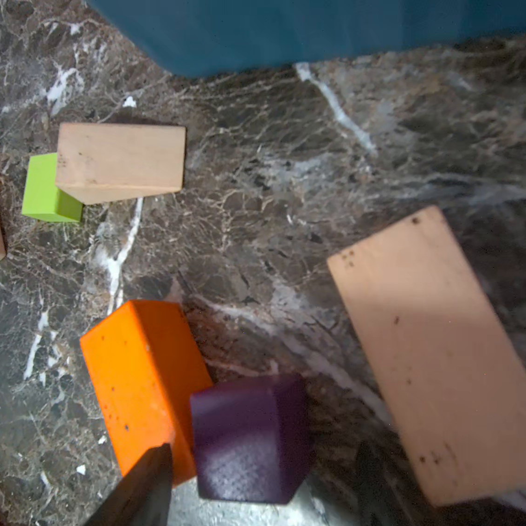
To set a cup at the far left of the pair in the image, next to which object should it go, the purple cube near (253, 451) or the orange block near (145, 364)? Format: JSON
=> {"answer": "the orange block"}
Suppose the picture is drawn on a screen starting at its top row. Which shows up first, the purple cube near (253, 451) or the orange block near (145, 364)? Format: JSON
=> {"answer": "the orange block"}
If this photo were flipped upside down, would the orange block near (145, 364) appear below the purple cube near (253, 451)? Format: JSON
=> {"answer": "yes"}
